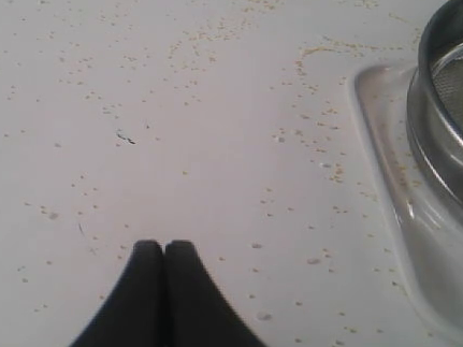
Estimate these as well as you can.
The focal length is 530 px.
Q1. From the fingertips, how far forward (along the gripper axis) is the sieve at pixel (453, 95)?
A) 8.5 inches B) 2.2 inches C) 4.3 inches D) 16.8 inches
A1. A

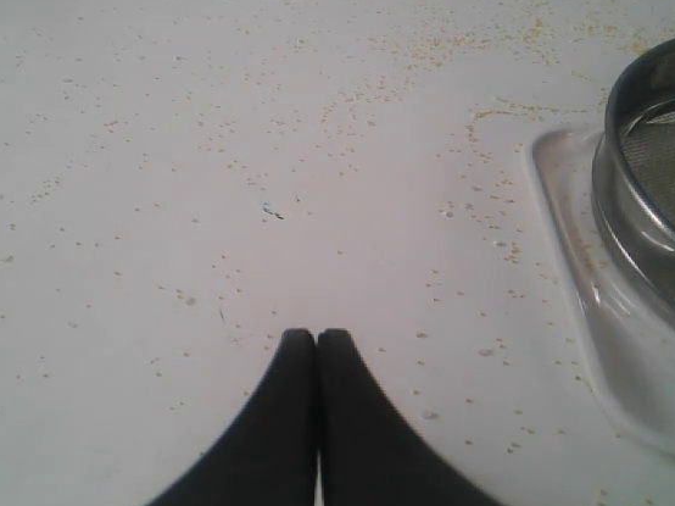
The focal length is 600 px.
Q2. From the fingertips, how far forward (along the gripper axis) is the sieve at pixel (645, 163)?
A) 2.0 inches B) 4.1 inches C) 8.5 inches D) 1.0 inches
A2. C

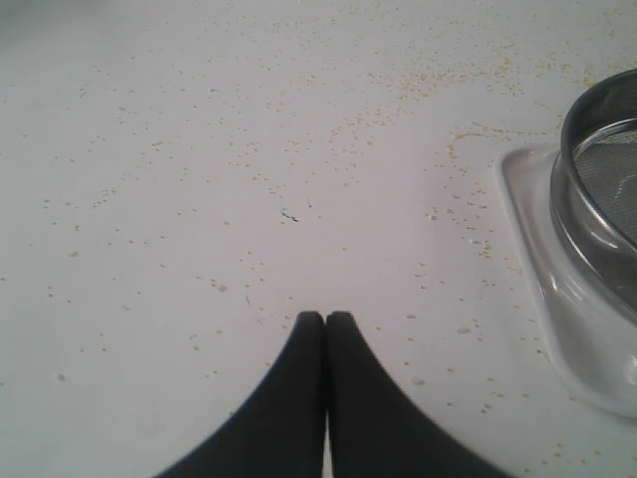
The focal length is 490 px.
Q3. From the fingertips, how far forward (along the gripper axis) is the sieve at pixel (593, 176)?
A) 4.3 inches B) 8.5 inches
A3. B

